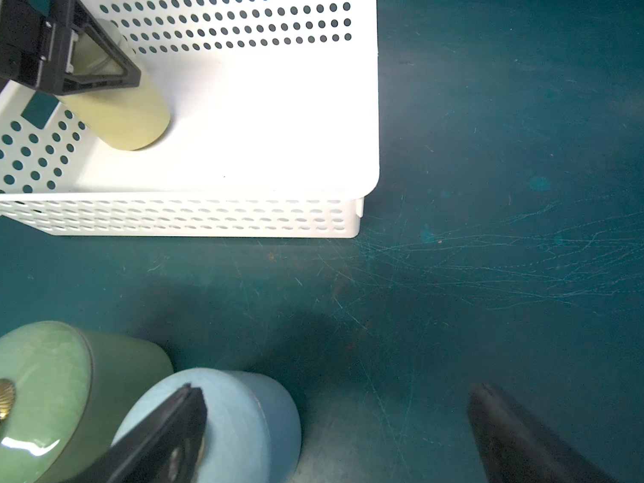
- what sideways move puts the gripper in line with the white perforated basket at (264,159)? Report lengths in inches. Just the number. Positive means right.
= -3.0
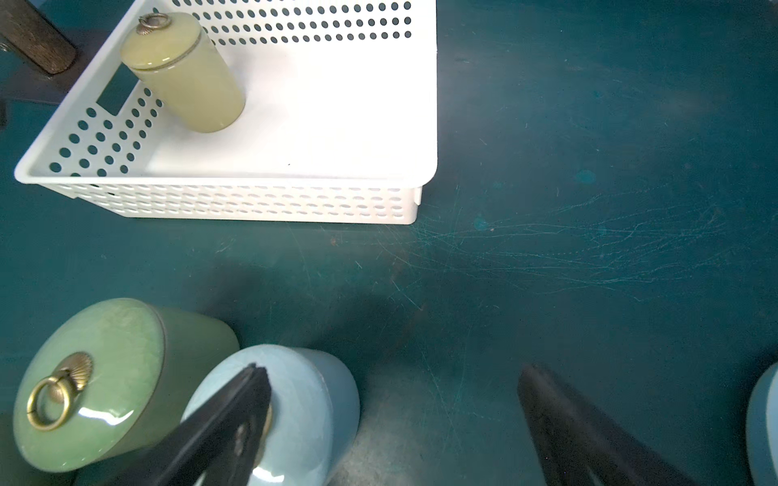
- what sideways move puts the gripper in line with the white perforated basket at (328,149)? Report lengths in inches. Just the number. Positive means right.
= -2.8
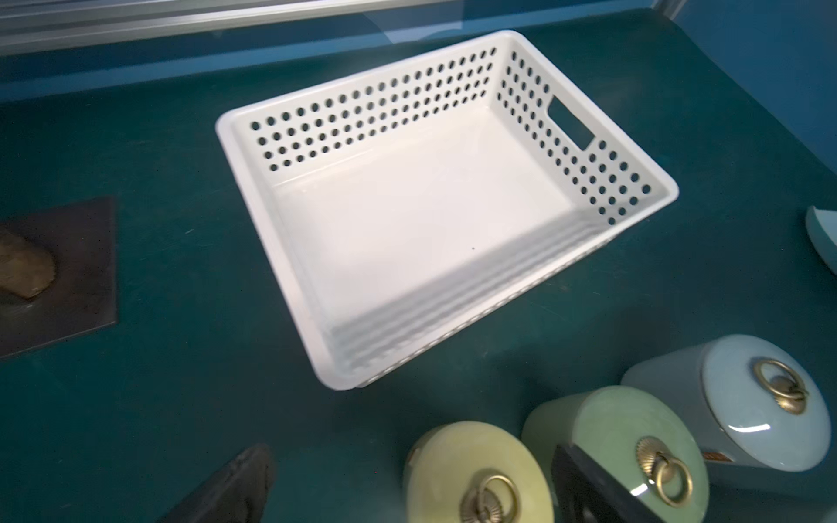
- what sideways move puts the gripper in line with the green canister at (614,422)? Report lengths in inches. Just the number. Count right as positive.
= 4.7
